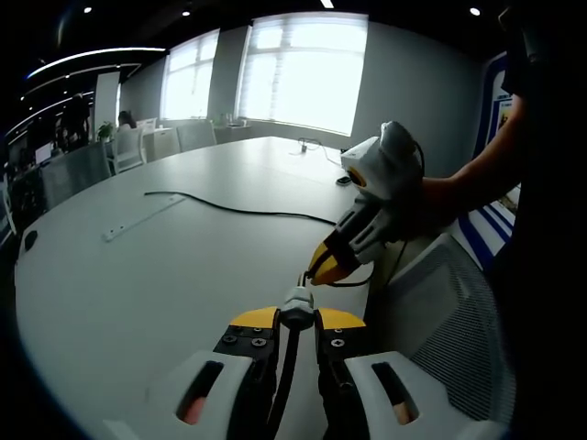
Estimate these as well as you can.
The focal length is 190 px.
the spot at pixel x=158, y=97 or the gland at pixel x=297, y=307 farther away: the spot at pixel x=158, y=97
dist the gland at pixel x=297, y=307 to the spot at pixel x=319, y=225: 426 mm
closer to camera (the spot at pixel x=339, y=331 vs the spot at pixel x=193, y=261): the spot at pixel x=339, y=331
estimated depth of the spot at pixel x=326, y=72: 1888 mm
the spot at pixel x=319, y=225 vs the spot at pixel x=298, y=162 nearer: the spot at pixel x=319, y=225
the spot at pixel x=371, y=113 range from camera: 1810 mm
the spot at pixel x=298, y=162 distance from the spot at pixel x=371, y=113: 1391 mm
